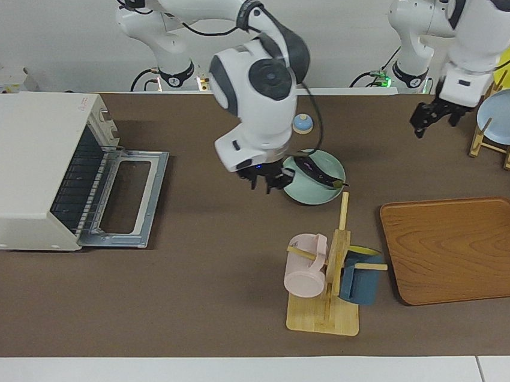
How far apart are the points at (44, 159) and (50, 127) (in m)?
0.098
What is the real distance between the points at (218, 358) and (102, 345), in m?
0.253
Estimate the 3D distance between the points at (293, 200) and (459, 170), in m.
0.494
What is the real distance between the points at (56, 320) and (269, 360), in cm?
48.0
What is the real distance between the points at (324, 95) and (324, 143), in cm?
20.4
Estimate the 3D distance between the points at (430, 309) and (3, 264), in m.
1.015
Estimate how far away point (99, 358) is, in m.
0.775
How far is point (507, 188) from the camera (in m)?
1.043
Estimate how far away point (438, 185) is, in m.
1.040
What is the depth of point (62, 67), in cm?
185.8
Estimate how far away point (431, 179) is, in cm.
104.9
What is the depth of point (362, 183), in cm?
104.4
